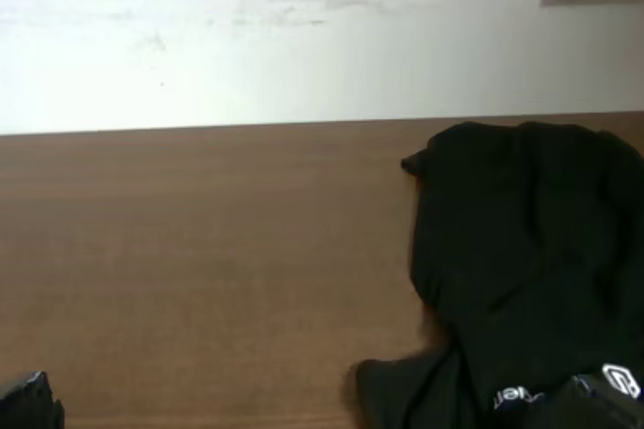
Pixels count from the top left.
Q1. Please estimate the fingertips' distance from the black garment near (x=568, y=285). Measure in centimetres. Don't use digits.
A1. thirty-one centimetres

